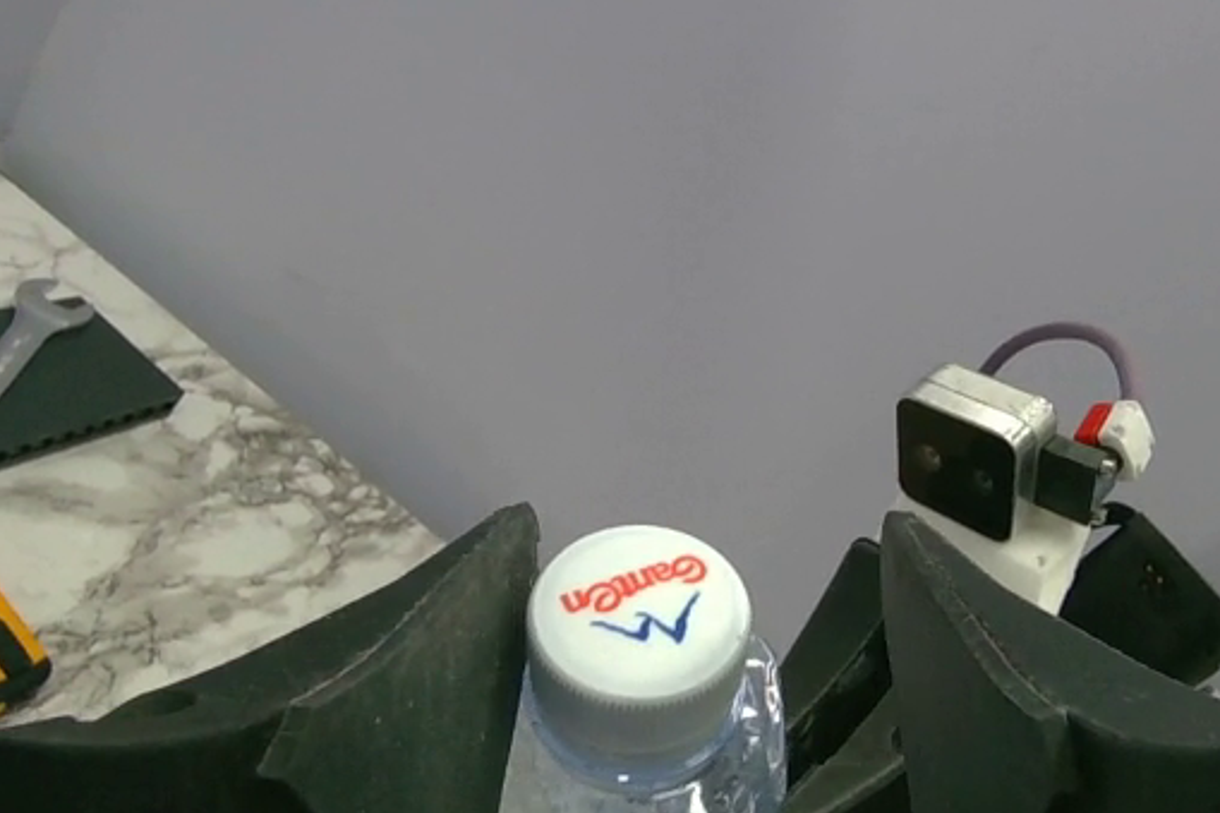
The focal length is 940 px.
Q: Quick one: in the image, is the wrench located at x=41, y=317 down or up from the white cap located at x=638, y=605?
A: Up.
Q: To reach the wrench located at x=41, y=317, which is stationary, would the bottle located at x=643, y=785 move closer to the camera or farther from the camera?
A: Farther.
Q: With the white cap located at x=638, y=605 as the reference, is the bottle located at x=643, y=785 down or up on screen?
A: Down.
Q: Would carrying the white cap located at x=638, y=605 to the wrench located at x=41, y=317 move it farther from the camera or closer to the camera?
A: Farther.
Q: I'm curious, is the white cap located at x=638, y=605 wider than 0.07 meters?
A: No.
